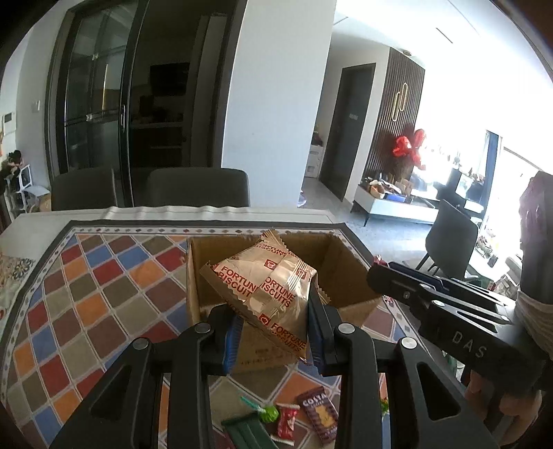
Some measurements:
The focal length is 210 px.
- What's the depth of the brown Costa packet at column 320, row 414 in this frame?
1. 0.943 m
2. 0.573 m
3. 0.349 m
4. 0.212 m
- 4.
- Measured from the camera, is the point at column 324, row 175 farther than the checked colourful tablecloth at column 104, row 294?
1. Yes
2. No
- 1.
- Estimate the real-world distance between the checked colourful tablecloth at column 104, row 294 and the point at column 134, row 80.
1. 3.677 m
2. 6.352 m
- 1.
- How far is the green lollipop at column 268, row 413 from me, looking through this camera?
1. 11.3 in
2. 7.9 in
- 2.
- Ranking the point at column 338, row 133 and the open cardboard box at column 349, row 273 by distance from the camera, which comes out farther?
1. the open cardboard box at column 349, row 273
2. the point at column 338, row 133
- 2.
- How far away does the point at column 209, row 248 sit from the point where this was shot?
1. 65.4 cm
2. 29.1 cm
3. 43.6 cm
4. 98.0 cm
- 2.
